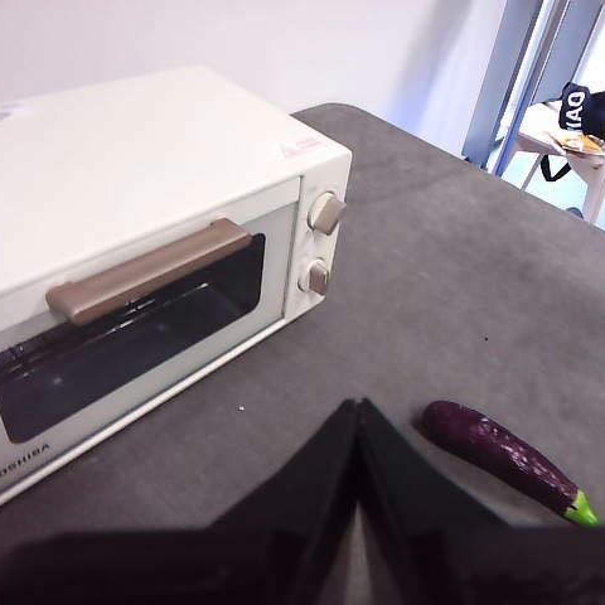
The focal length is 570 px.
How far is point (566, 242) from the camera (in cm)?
84.9
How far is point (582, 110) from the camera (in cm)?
193.3
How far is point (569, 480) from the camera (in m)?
0.50
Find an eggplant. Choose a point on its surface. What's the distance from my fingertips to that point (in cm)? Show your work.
Where the fingertips would meet: pixel (360, 440), depth ~ 12.3 cm
Eggplant: pixel (460, 429), depth ~ 51.0 cm
Ahead = object depth - fingertip depth = 51.0 - 12.3 = 38.7 cm
Right of the fingertips ~ 9.2 cm
Down from the fingertips ~ 8.3 cm
Distance = sqrt(ahead**2 + right**2 + down**2) = sqrt(38.7**2 + 9.2**2 + 8.3**2) = 40.6 cm
